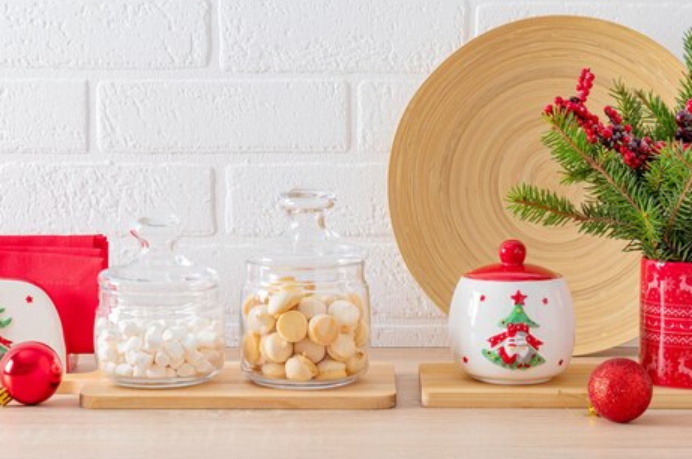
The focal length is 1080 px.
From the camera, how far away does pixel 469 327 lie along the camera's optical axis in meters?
1.08

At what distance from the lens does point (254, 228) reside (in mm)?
1362

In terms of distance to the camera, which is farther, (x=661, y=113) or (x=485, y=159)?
(x=485, y=159)

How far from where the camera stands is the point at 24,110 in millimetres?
1355

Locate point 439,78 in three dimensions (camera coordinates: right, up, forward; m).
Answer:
(0.11, 0.18, 1.30)

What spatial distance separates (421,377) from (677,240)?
0.30m

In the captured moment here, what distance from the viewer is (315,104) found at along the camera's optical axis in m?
1.34

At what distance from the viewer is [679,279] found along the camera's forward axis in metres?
1.05

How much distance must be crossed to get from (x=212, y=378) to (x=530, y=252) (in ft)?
1.42

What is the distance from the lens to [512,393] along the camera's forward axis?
105cm

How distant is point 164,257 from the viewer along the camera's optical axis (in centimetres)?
115

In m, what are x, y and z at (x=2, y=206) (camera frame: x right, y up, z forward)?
(-0.43, 0.03, 1.37)

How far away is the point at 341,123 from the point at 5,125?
1.38 feet

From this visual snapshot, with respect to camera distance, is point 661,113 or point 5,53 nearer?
point 661,113

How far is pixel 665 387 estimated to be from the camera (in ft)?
3.50

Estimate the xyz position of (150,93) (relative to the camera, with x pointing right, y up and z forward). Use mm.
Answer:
(-243, 170, 1347)

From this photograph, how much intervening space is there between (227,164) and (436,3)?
33 cm

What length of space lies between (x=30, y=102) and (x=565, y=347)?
0.73m

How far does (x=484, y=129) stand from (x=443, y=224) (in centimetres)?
13

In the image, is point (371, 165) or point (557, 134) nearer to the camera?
point (557, 134)

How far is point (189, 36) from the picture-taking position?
134 cm
